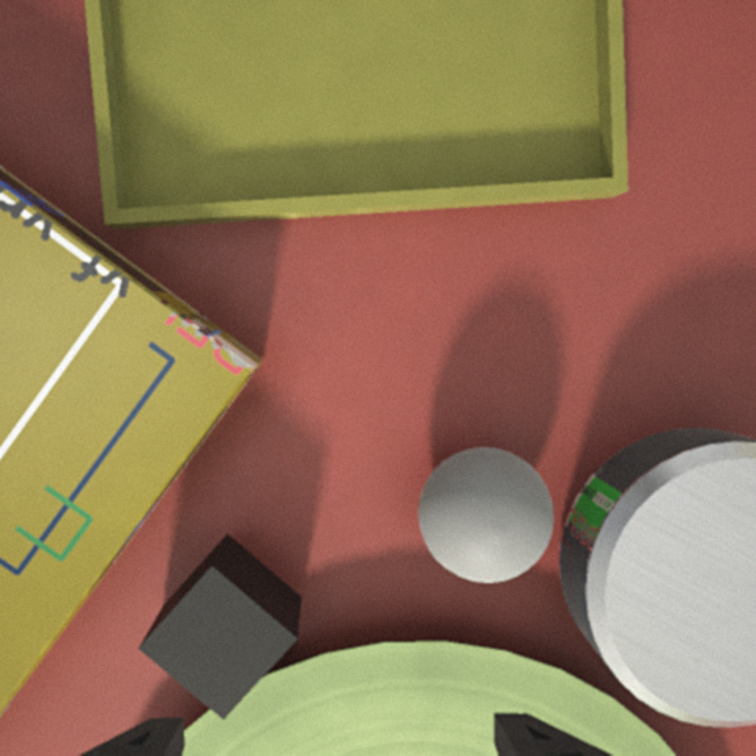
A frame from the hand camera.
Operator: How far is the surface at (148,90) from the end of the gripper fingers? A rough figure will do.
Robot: 20 cm
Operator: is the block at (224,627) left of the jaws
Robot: yes
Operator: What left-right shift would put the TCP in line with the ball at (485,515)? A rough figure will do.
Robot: right by 4 cm
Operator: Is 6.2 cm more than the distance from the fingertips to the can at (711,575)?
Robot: no
